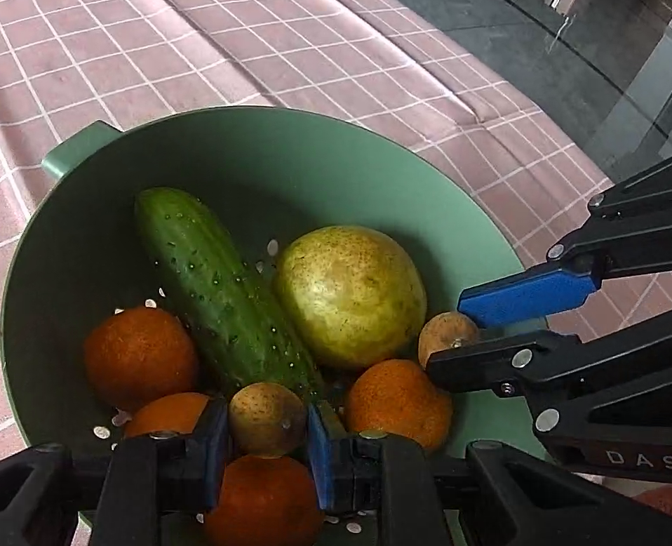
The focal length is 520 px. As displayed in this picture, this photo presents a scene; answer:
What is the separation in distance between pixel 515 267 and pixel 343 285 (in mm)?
74

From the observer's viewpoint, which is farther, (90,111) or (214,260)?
(90,111)

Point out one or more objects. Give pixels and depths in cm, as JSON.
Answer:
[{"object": "round green plastic colander", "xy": [75, 270], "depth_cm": 17.9}]

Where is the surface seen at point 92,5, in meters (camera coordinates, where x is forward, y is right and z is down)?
(0.380, -0.206, -0.239)

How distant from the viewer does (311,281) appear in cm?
21.1

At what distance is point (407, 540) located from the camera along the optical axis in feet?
0.218

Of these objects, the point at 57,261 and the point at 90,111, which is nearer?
the point at 57,261

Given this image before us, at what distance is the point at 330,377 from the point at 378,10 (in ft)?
1.429

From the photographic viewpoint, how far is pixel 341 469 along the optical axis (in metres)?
0.104

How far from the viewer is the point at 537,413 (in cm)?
13.3

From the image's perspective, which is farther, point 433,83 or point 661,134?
point 661,134

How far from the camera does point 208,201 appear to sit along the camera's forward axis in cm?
23.2

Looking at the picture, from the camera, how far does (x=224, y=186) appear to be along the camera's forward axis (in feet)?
0.766

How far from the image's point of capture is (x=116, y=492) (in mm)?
75

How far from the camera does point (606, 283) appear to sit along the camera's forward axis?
36.1cm

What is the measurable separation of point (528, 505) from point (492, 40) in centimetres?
182.1

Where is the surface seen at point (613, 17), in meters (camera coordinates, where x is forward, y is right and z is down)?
(2.661, 1.779, -1.584)

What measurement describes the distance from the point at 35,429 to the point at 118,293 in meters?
0.088
